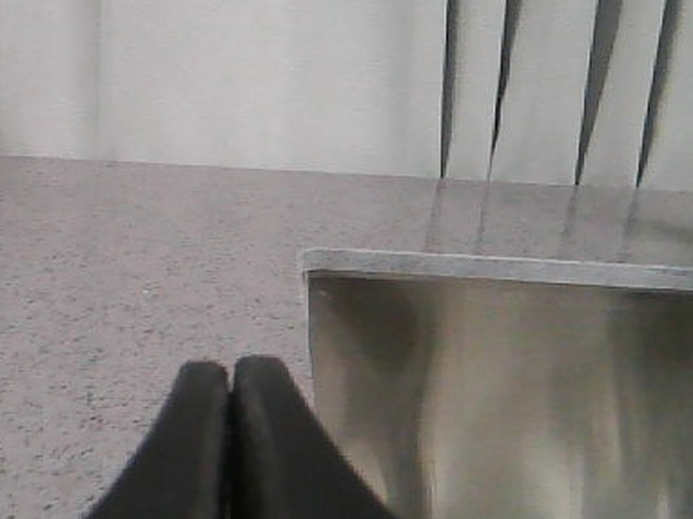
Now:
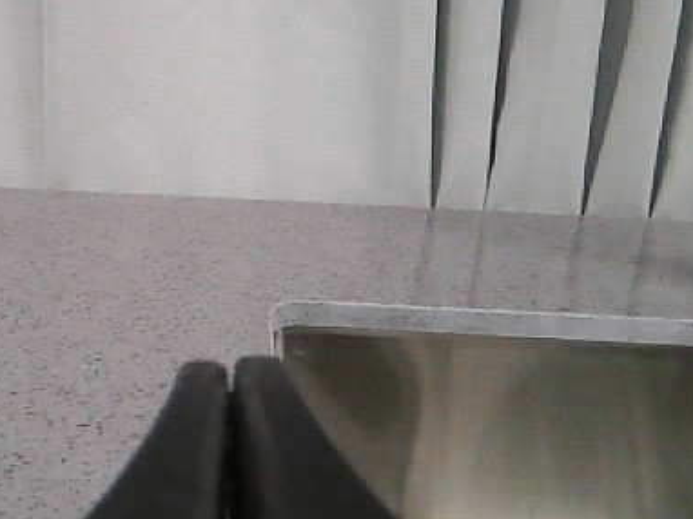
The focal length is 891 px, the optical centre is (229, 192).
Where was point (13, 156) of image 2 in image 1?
[72, 130]
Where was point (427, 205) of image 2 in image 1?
[437, 176]
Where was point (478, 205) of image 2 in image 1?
[482, 176]
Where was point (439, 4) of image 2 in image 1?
out of view
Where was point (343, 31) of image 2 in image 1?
[364, 20]
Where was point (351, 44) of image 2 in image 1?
[370, 31]
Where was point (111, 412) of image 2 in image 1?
[169, 322]
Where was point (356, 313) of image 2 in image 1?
[372, 258]
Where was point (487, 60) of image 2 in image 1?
[491, 46]
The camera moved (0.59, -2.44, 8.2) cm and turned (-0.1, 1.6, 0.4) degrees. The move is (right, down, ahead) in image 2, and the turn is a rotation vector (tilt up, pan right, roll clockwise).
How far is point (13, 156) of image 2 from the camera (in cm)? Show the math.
Same point in image 1: (72, 130)
Lens distortion: small
With the camera's turn undone = (72, 130) rotated by (0.1, -1.6, -0.4) degrees = (46, 129)
Parallax in x = 46 - 13 = 33 px
Pixels from centre = 46 - 229 = -183 px
Depth = (focal length · move right - pixels from centre · move ahead) / parallax = (891 · 0.59 - (-183) · 8.2) / 33 = (525.69 - (-1500.6)) / 33 = 2026.29 / 33 = 61.4 cm
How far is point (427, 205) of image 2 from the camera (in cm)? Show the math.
Same point in image 1: (437, 176)
Lens distortion: small
With the camera's turn undone = (437, 176) rotated by (0.1, -1.6, -0.4) degrees = (411, 173)
Parallax in y = 173 - 205 = -32 px
Pixels from centre = 173 - 192 = -19 px
Depth = (focal length · move down - pixels from centre · move ahead) / parallax = (891 · (-2.44) - (-19) · 8.2) / (-32) = (-2174.04 - (-155.8)) / (-32) = -2018.24 / (-32) = 63.1 cm
